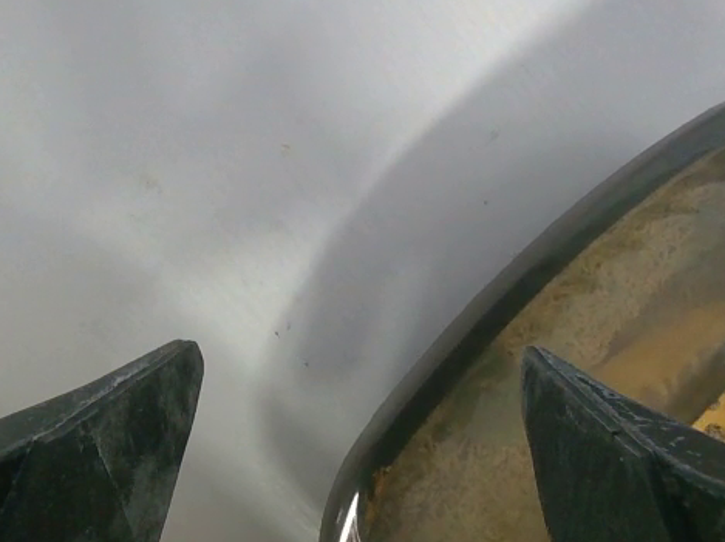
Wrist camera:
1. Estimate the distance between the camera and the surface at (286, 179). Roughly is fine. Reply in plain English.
It's 23 cm away.
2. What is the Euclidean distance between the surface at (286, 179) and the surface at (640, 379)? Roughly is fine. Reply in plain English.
14 cm or so.
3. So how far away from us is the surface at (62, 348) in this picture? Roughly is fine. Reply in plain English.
Roughly 21 cm from the viewpoint.
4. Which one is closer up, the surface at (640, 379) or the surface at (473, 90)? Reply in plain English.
The surface at (640, 379) is closer to the camera.
